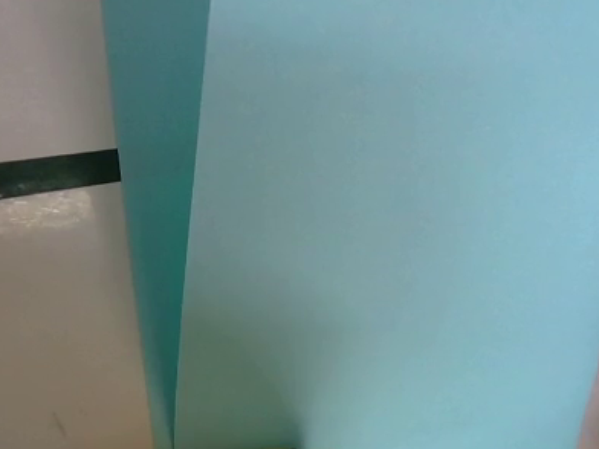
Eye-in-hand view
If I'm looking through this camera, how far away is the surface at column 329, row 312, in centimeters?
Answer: Approximately 8.8 cm
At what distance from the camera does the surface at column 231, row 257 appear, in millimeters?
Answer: Approximately 79 mm
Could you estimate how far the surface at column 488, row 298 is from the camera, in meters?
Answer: Approximately 0.106 m
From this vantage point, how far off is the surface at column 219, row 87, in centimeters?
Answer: Approximately 7.5 cm
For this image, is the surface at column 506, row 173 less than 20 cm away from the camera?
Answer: Yes
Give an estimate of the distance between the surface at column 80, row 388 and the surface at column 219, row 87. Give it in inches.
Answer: Approximately 1.6 in
